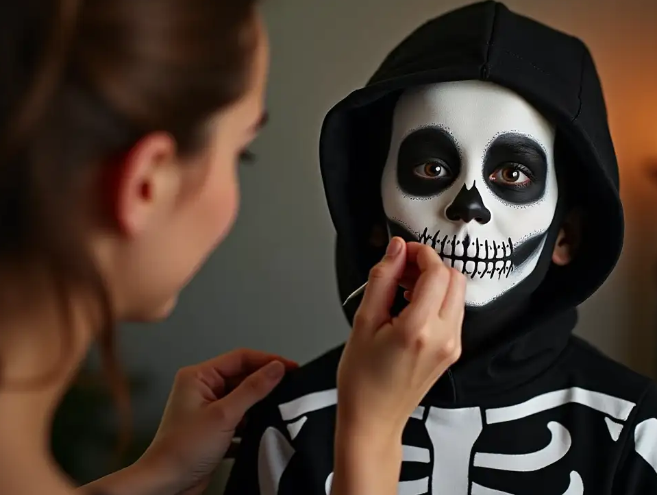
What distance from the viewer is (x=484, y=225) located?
0.92m

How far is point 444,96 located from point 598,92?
0.20 metres

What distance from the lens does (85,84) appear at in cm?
51

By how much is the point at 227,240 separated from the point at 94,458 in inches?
24.8

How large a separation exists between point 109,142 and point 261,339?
1.80m

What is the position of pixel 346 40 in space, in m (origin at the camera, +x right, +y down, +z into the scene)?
(0.04, -0.50, 2.18)

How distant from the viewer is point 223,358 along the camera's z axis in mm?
994

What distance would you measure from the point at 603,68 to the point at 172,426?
153 centimetres

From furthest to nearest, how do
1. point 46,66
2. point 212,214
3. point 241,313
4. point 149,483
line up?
point 241,313 > point 149,483 > point 212,214 > point 46,66

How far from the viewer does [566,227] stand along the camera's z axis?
102cm

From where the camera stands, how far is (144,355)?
234 centimetres

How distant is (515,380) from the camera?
0.97 m

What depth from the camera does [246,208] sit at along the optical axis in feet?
7.41

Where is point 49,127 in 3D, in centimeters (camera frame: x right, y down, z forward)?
(-15, -7, 50)

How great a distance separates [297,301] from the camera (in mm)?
2269

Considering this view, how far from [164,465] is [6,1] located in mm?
528

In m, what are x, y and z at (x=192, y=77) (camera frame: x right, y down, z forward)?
(-0.08, -0.10, 0.54)

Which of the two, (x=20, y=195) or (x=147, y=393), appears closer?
(x=20, y=195)

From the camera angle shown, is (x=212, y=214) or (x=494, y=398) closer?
(x=212, y=214)

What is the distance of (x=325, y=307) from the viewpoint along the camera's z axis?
226 centimetres

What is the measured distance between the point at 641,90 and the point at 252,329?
1.11 m

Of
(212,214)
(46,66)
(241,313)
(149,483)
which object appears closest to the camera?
(46,66)

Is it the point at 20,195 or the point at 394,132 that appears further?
the point at 394,132
